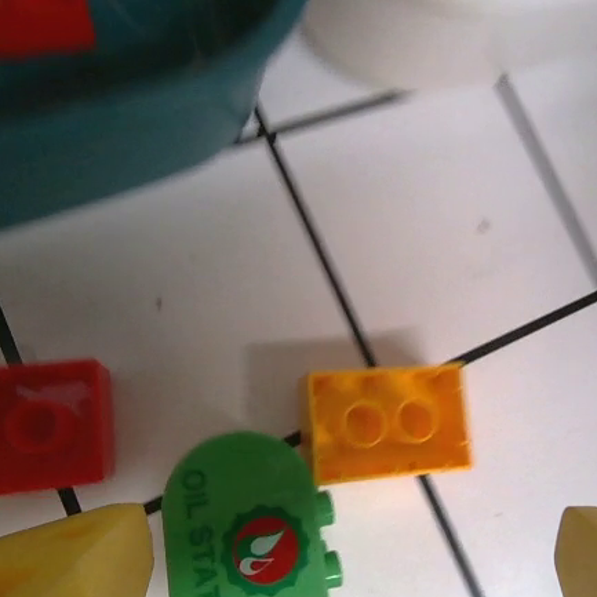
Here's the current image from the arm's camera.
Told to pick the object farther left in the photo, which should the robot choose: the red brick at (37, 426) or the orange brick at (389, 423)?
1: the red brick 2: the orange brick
1
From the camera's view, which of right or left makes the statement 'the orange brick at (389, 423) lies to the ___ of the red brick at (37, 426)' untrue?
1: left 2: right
1
